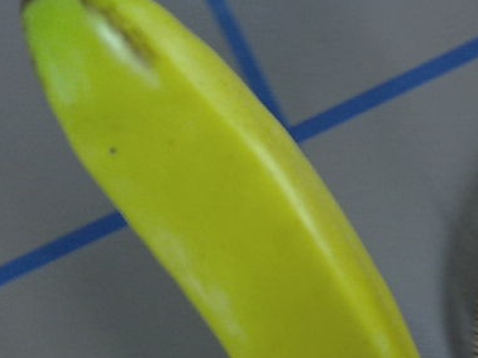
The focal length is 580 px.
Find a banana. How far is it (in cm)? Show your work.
Location: (204, 173)
Edge pixels: (164, 268), (311, 167)
Span in the image = sqrt((311 - 164)**2 + (268 - 167)**2) = 178 px
True span ~ 3.6 cm
Distance from the camera = focal length * true span / span in the image = 580 * 3.6 / 178 = 11.7 cm
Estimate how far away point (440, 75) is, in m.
0.320
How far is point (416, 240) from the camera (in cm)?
32.2
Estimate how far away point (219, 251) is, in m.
0.112
